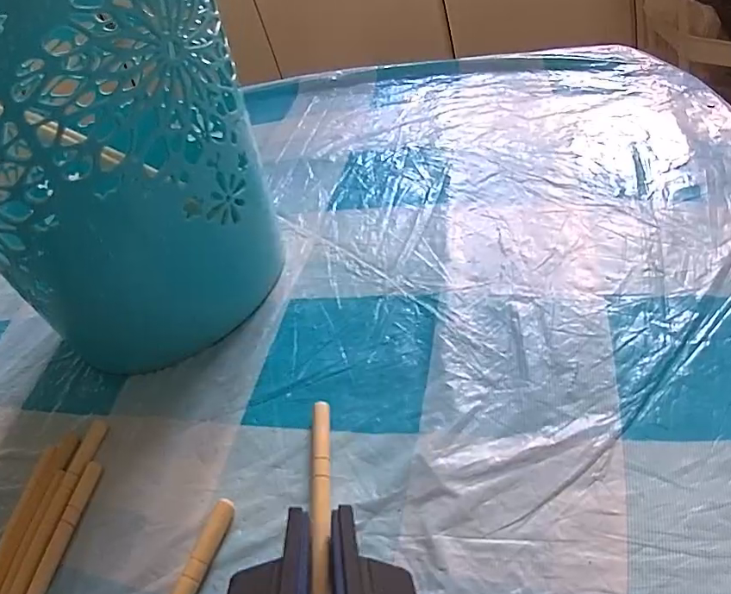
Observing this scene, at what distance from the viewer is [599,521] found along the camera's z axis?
0.109 metres

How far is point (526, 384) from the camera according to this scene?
144mm

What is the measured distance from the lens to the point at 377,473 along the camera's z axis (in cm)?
13.3

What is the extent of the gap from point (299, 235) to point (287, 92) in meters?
0.179

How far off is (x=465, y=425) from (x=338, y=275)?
83 mm

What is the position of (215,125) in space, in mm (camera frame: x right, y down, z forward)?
(-46, -55, 157)

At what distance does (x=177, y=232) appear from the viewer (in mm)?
157

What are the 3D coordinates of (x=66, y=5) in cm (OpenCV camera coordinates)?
(-7.0, -7.7, 10.2)

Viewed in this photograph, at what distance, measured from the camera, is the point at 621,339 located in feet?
0.487

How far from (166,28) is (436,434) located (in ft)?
0.446

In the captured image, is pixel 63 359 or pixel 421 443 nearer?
pixel 421 443

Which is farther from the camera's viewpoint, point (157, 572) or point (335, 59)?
point (335, 59)

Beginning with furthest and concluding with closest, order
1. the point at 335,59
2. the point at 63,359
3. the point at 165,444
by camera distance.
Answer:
1. the point at 335,59
2. the point at 63,359
3. the point at 165,444

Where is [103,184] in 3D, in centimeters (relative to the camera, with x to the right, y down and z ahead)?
(-7.2, -3.4, 13.4)

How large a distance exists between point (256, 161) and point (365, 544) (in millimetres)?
135

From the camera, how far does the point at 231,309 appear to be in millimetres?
185

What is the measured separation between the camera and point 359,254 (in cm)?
20.6

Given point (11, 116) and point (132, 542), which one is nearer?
point (11, 116)

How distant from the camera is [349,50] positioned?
3.348ft

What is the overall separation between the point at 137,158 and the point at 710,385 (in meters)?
0.174

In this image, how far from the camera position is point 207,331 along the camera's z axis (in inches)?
7.14

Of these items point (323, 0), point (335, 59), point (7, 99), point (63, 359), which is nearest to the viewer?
point (7, 99)

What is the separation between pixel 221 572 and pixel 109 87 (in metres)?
0.131
